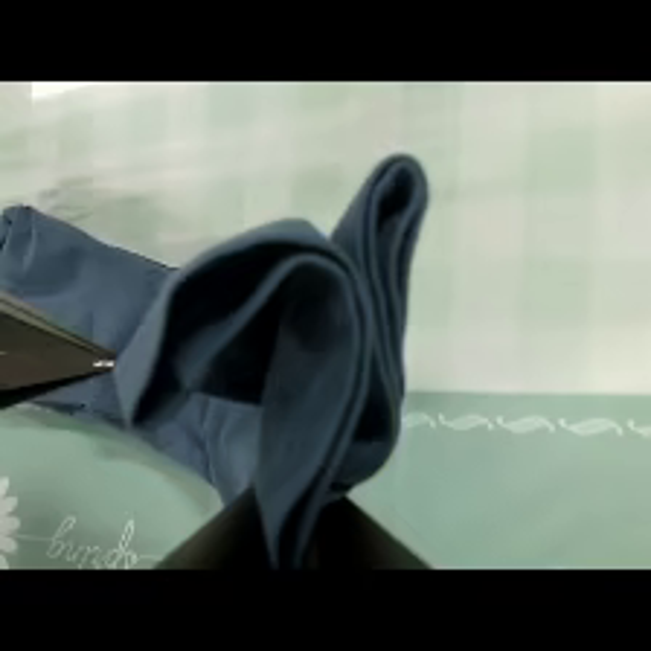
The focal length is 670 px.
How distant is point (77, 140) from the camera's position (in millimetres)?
574

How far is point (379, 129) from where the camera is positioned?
442 millimetres

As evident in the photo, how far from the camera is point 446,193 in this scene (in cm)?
41.9

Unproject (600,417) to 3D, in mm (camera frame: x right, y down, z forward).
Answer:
(175, 29, 368)

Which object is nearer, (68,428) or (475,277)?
(475,277)

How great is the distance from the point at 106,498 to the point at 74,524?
0.04 m

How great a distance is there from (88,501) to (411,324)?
0.29 meters

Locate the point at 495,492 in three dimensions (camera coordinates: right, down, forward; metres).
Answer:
(0.125, 0.076, 0.391)

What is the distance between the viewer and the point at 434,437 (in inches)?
16.17

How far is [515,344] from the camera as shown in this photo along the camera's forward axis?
39.3cm

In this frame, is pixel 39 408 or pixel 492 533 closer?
pixel 492 533

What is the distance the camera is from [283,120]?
0.48 m

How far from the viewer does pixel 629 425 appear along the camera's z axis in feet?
1.19

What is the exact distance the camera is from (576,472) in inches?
14.63

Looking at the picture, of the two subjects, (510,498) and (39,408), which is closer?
(510,498)

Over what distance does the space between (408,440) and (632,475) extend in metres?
0.12

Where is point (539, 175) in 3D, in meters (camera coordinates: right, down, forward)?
(0.151, -0.111, 0.393)

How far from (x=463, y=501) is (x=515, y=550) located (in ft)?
0.13

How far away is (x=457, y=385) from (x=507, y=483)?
0.07 m

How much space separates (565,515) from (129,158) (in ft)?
1.37

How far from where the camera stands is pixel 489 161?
0.41 m
